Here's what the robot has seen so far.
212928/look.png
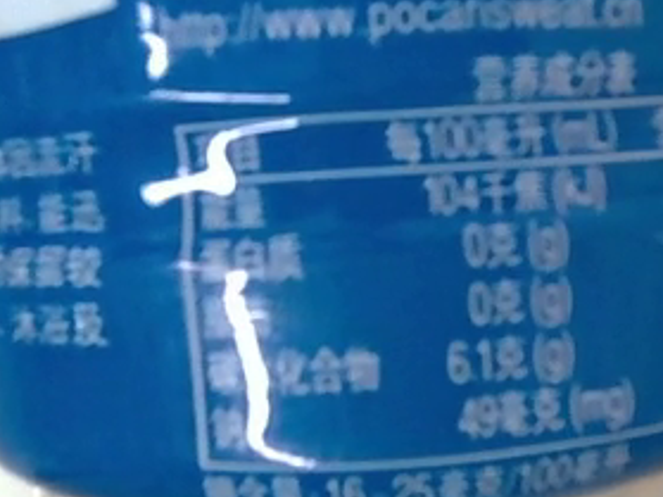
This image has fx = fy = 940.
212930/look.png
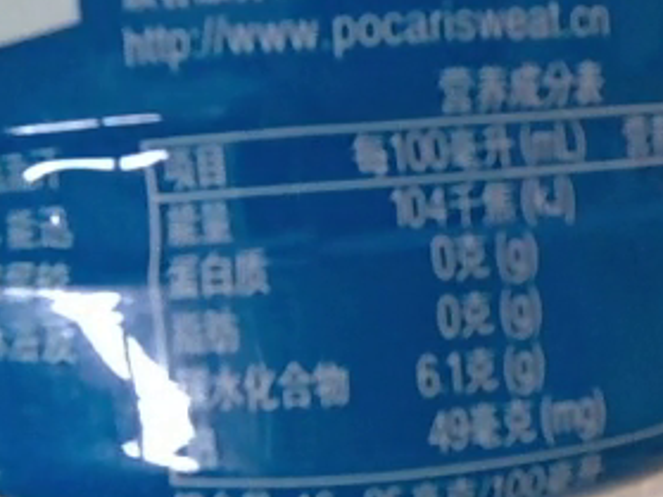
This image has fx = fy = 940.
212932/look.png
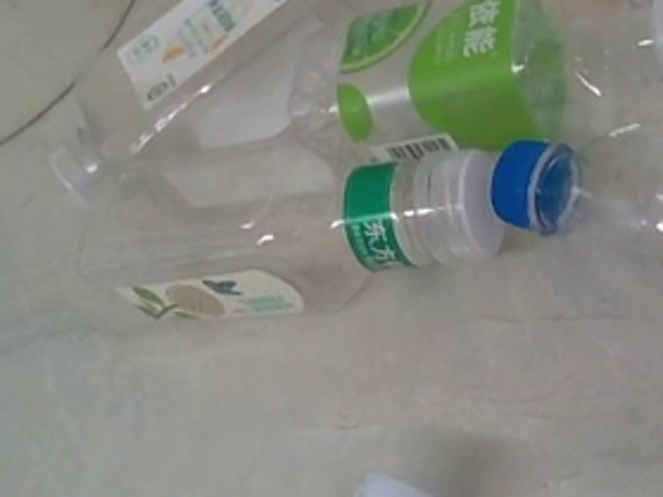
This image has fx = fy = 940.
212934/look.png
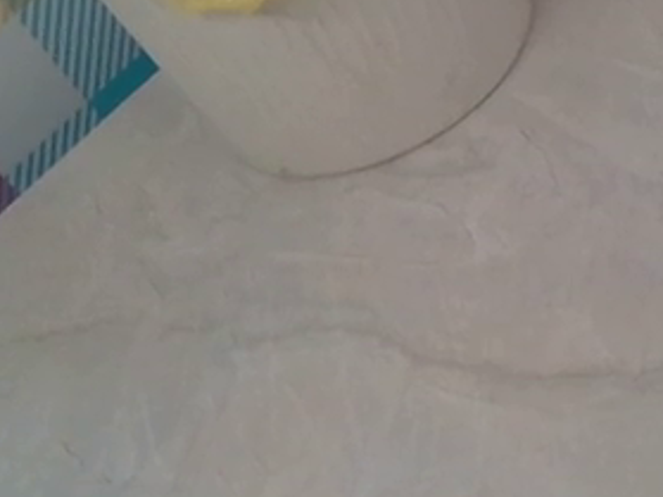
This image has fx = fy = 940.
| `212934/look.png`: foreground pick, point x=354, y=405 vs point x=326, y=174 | Point x=354, y=405. |
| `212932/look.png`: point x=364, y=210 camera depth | 0.329 m. |
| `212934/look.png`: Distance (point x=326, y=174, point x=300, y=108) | 0.059 m. |
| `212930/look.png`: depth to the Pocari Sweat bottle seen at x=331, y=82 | 0.054 m. |
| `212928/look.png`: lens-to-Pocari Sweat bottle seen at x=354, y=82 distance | 0.056 m. |
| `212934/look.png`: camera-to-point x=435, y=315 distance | 0.453 m. |
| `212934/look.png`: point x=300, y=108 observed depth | 0.506 m. |
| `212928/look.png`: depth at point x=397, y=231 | 0.056 m. |
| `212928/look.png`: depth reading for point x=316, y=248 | 0.057 m. |
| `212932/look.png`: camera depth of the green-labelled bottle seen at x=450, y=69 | 0.334 m. |
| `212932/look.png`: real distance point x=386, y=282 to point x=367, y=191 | 0.051 m. |
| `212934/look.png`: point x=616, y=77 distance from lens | 0.503 m. |
